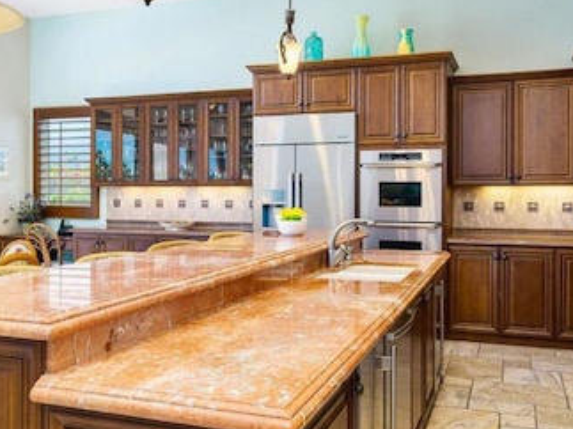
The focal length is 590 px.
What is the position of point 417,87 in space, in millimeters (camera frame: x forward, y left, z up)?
(5314, -1212, 1171)

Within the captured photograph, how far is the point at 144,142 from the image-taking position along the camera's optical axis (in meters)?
6.82

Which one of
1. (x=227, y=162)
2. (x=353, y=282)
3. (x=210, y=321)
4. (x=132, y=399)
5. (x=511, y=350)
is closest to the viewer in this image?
(x=132, y=399)

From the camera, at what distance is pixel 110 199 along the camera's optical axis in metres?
7.44

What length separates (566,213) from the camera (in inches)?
219

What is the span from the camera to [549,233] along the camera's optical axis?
5602mm

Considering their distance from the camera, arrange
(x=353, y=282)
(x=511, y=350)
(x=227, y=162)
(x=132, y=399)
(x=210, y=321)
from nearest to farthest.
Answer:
(x=132, y=399)
(x=210, y=321)
(x=353, y=282)
(x=511, y=350)
(x=227, y=162)

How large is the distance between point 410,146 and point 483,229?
1230mm

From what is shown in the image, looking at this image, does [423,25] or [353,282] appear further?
[423,25]

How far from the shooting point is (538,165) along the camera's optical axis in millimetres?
5300

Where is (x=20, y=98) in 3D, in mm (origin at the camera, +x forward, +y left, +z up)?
(7605, 3407, 1502)

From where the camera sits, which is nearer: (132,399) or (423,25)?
(132,399)

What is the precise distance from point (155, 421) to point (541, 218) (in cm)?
515

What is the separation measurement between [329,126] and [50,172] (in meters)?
4.11

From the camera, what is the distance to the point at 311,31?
633cm

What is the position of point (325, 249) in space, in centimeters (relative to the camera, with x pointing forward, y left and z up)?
(357, -24, -21)

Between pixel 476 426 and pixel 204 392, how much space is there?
8.87 feet

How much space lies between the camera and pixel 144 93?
283 inches

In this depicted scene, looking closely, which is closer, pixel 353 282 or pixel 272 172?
pixel 353 282

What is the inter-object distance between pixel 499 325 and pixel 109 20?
227 inches

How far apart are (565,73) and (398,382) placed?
395 centimetres

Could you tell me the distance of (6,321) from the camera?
1.50 meters

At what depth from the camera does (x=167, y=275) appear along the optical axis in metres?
2.13
